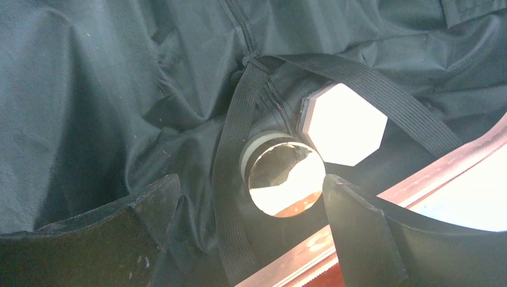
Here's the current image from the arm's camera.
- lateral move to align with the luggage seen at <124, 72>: Left: 92 mm
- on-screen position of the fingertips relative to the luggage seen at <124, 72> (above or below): Below
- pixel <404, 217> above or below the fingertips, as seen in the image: Below
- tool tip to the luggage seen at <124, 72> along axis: 83 mm
